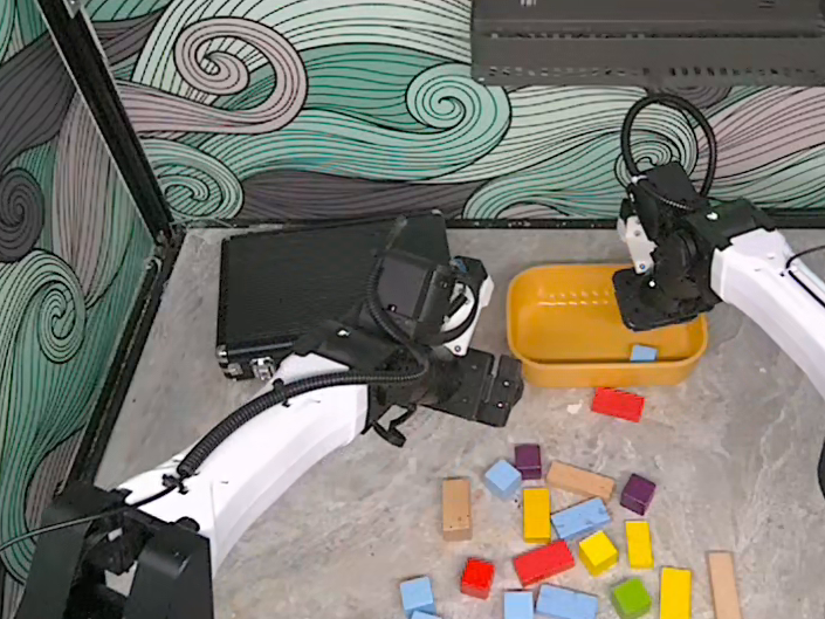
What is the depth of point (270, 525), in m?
0.946
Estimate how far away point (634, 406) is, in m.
1.045
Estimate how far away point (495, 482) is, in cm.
94.7
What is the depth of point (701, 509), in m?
0.953
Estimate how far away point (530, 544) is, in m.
0.924
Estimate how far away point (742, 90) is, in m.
1.124
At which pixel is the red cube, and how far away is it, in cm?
(476, 577), 88.3 cm
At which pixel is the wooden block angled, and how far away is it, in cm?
(559, 474), 97.6 cm
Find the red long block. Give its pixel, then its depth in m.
(552, 558), 0.911 m
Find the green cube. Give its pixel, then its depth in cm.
(631, 599), 87.1 cm
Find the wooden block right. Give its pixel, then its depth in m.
(726, 577), 0.891 m
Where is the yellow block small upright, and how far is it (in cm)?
(639, 535), 92.4 cm
